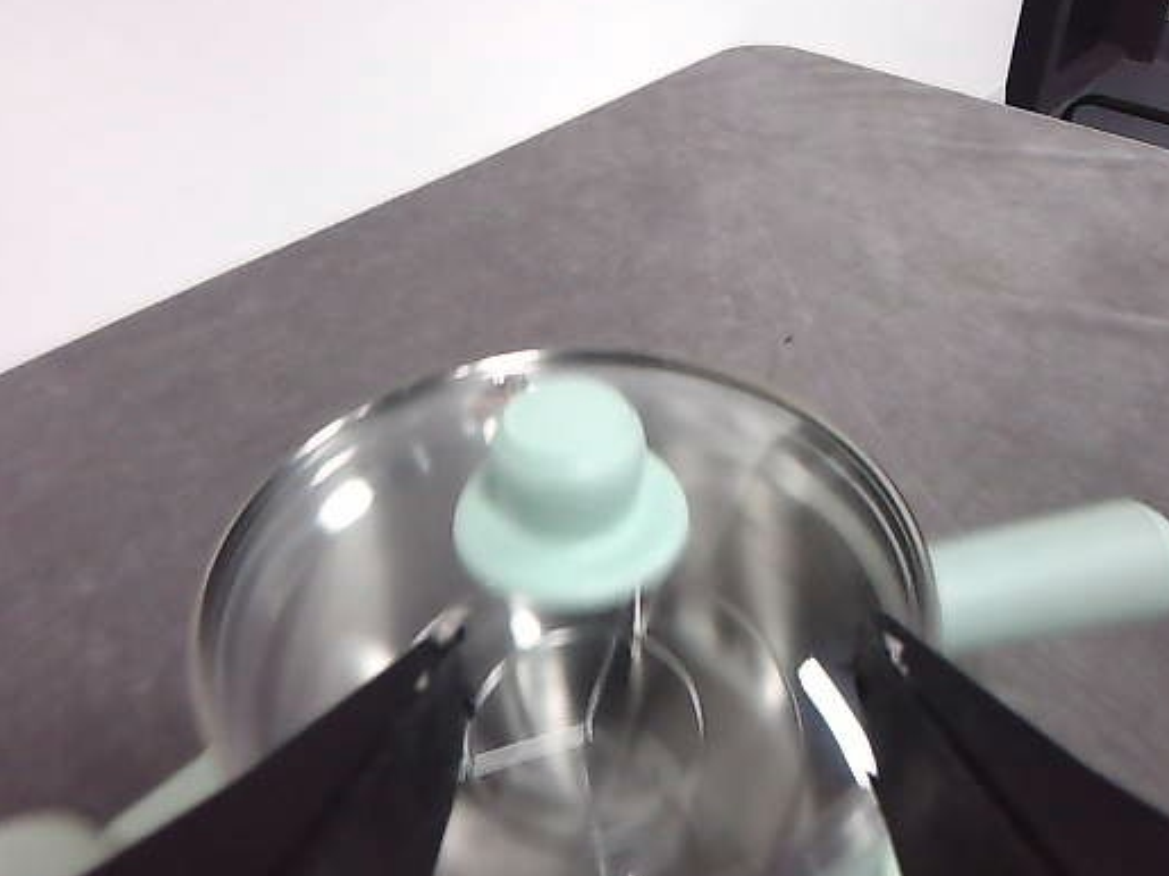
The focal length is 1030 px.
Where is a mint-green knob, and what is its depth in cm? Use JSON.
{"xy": [570, 518], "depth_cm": 20.4}
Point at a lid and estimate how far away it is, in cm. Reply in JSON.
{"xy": [666, 754], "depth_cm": 26.7}
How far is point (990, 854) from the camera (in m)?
0.083
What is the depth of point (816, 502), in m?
0.268
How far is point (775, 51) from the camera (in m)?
0.902
